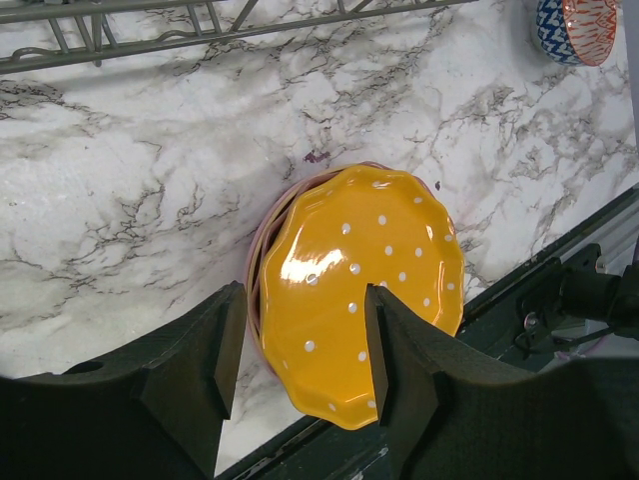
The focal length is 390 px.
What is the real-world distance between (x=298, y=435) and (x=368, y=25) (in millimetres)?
375

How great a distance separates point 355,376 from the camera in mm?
306

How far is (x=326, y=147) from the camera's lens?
0.339m

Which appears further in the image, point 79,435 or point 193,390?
point 193,390

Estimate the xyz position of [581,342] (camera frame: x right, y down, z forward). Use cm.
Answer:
(36.3, 13.7, 54.4)

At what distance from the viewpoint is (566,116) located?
1.717 ft

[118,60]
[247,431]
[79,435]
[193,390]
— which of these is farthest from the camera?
[247,431]

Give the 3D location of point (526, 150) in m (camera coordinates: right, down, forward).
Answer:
(0.254, -0.117, 0.484)

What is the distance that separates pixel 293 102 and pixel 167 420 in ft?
0.939

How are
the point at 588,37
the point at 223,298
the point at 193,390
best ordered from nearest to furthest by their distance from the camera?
1. the point at 193,390
2. the point at 223,298
3. the point at 588,37

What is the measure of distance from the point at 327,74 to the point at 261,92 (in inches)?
2.60

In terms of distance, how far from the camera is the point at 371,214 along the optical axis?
0.307m

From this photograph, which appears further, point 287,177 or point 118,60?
point 287,177

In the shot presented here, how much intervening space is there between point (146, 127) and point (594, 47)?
0.521 metres

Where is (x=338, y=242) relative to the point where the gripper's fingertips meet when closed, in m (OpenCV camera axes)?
(0.019, -0.021, 0.142)

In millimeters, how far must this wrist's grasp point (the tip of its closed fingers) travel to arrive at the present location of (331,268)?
141

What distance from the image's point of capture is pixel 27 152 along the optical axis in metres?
0.234

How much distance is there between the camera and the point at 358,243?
30.2 cm

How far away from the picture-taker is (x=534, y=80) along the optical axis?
1.582ft

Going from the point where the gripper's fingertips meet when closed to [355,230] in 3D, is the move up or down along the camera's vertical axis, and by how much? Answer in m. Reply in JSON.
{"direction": "up", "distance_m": 0.030}

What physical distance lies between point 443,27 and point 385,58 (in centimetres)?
8.9

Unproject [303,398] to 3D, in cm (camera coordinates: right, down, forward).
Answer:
(-1.4, 10.5, 26.8)

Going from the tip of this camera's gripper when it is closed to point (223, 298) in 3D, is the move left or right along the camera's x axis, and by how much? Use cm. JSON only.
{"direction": "left", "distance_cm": 2.5}

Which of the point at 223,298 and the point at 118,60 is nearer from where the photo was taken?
the point at 223,298

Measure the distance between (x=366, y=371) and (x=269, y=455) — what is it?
0.385 feet

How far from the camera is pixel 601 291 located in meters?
0.481

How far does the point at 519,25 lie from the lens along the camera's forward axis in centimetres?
46.0
